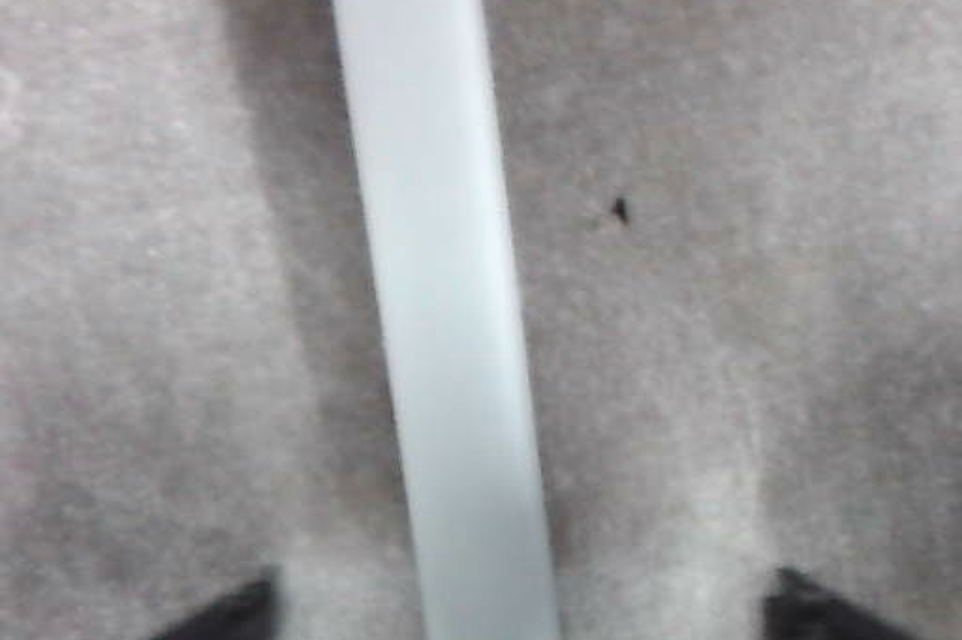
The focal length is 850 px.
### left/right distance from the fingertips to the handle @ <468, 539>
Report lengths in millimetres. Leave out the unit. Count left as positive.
8

